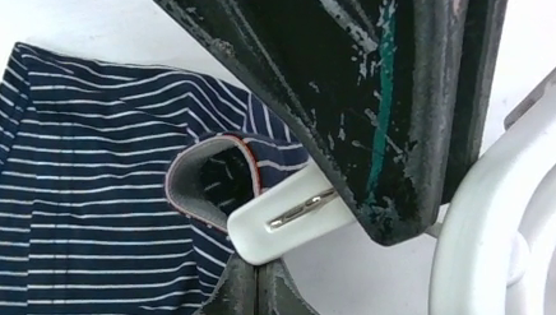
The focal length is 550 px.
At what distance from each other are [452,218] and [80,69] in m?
0.209

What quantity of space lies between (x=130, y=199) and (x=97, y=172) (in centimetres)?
1.9

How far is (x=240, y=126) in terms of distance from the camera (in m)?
0.264

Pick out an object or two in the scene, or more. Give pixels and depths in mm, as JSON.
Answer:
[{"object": "white clip", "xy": [286, 219], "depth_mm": 124}, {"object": "underwear", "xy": [69, 211], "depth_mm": 237}]

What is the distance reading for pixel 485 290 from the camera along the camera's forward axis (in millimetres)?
88

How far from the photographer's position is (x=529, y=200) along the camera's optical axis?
0.327 feet

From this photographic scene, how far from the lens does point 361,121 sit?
0.094 m

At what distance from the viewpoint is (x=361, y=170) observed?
9.7 cm

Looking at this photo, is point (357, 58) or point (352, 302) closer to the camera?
point (357, 58)

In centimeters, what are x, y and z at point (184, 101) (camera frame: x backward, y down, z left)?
(-26.0, -2.6, 4.4)

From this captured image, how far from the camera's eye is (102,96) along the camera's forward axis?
10.06 inches

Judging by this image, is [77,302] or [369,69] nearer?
[369,69]

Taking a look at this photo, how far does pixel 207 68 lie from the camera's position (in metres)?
0.279

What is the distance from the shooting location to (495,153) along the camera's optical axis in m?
0.099

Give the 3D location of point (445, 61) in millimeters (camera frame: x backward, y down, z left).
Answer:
(-81, -14, -24)

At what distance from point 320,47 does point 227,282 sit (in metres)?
0.052

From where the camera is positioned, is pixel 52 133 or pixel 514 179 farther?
pixel 52 133

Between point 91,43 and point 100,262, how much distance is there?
0.107 meters
